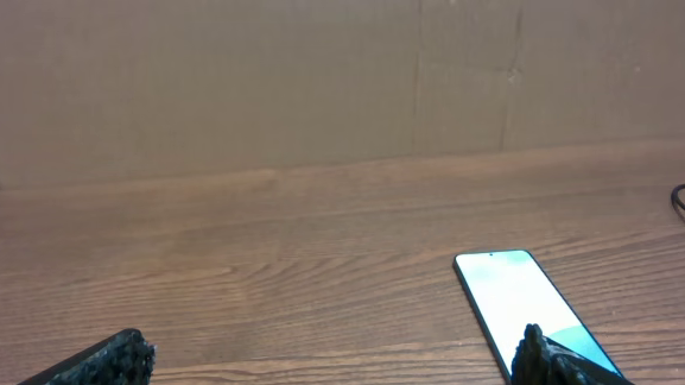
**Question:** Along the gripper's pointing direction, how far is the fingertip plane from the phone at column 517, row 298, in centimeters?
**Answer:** 19.0

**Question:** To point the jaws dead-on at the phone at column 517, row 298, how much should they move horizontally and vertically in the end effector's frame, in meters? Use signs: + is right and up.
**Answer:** (+0.152, -0.134)

